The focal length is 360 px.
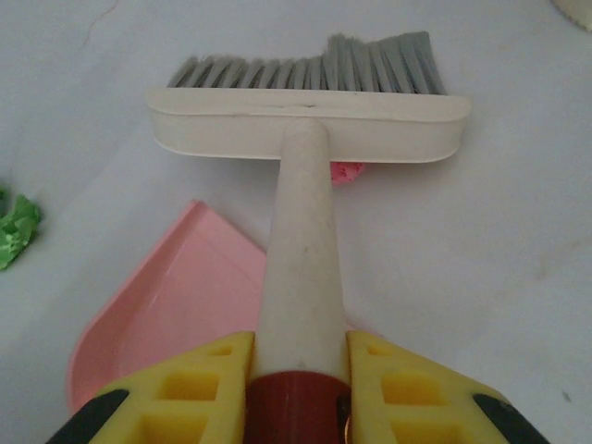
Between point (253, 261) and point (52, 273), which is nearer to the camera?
point (253, 261)

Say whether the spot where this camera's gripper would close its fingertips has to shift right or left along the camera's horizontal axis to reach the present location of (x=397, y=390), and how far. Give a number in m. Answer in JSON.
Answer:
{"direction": "right", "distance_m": 0.021}

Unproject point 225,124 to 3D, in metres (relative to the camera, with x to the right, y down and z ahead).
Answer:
(-0.031, -0.044, 0.165)

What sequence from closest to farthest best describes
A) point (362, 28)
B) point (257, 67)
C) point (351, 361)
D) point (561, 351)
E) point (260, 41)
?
point (351, 361), point (561, 351), point (257, 67), point (362, 28), point (260, 41)

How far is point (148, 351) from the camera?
21.7 cm

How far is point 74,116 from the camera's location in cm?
28.9

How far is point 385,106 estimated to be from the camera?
162 mm

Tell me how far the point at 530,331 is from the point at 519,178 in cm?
7.5

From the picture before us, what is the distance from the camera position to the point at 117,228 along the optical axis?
24.7cm

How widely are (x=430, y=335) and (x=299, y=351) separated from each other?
119 mm

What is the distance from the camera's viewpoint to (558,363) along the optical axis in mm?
158

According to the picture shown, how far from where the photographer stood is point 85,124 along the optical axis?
0.28 m

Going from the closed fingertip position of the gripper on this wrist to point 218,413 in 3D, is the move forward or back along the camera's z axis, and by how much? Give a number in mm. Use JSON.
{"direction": "back", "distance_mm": 33}

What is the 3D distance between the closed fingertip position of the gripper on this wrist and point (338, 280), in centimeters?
2.2

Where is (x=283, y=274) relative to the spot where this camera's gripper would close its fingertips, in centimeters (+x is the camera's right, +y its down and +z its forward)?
(-0.4, -2.0, 0.4)

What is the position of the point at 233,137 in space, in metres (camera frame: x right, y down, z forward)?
(-0.028, -0.039, 0.168)

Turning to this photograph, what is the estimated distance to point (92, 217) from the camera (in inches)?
10.09

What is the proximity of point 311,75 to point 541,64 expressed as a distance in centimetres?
12.4

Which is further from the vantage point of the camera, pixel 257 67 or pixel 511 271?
pixel 257 67

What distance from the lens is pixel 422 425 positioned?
6.1cm

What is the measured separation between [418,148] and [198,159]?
143mm

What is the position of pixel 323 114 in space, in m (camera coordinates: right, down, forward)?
(0.013, -0.048, 0.161)

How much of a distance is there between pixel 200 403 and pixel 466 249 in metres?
0.16

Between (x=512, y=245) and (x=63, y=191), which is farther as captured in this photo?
(x=63, y=191)

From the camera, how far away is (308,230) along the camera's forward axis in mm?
110

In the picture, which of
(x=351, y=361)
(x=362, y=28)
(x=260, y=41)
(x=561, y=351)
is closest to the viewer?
(x=351, y=361)
